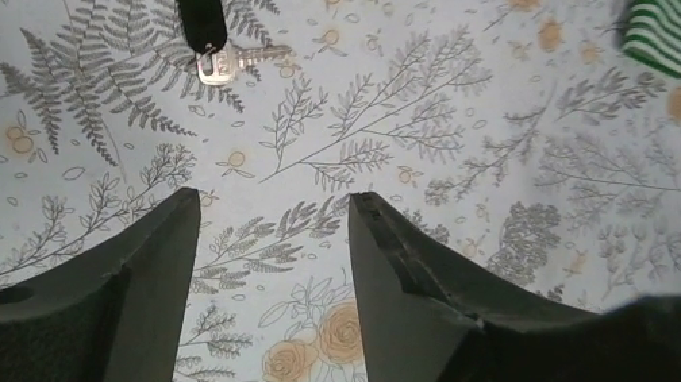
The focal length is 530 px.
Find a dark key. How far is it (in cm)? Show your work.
Location: (202, 11)
Opposite edges: (179, 12), (220, 3)
Size in pixels = √((220 - 179)² + (12 - 3)²) = 42 px
True size ≈ 2.2 cm
Distance = focal length × true size / size in pixels = 530 × 2.2 / 42 = 27.8 cm
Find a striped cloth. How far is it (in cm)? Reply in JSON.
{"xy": [669, 24], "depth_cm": 37.6}
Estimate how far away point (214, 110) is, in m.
0.280
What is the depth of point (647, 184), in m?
0.398
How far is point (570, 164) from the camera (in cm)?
36.9
